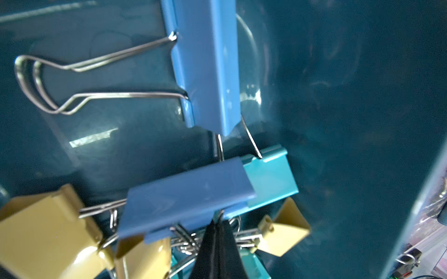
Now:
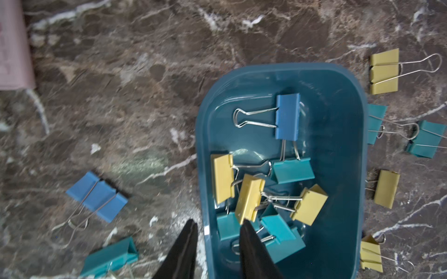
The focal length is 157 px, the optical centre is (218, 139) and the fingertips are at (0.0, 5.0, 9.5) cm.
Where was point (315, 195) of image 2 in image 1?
[287, 229]
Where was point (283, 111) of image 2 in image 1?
[190, 50]
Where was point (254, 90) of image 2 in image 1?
out of view
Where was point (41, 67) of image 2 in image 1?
out of view
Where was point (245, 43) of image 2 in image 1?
out of view
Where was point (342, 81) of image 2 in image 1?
out of view
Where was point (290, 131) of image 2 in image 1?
[218, 113]
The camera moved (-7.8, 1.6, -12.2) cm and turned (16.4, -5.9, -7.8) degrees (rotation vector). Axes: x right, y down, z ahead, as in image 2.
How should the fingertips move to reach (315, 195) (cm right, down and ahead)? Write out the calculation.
In image 1: (287, 229)
Lens distortion: small
Corrected for the turn = (287, 229) rotated by (-16.4, 5.9, 7.8) degrees = (309, 326)
Parallax in y = 326 - 195 = 131 px
Pixels from centre = 326 - 139 = 187 px
Depth = (focal length · move down - pixels from centre · move ahead) / parallax = (157 · 1.6 - 187 · (-12.2)) / 131 = (251.2 - (-2281.4)) / 131 = 2532.6 / 131 = 19.3 cm
Right of the camera ≈ 12.0 cm
Down from the camera ≈ 6.5 cm
Offset = (right, down, depth) - fingertips = (12.0, 6.5, 19.3) - (0.0, 5.0, 9.5) = (12.0, 1.5, 9.8) cm
Between the fingers? no
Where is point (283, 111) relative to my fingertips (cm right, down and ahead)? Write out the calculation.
In image 1: (190, 50)
Lens distortion: small
Corrected for the turn = (190, 50) rotated by (-16.4, 5.9, 7.8) degrees = (217, 101)
Parallax in x = 217 - 283 = -66 px
Pixels from centre = 217 - 218 = -1 px
Depth = (focal length · move right - pixels from centre · move ahead) / parallax = (157 · (-7.8) - (-1) · (-12.2)) / (-66) = (-1224.6 - 12.2) / (-66) = -1236.8 / (-66) = 18.7 cm
Right of the camera ≈ 7.7 cm
Down from the camera ≈ -3.1 cm
Offset = (right, down, depth) - fingertips = (7.7, -3.1, 18.7) - (0.0, 5.0, 9.5) = (7.7, -8.1, 9.2) cm
Between the fingers? no
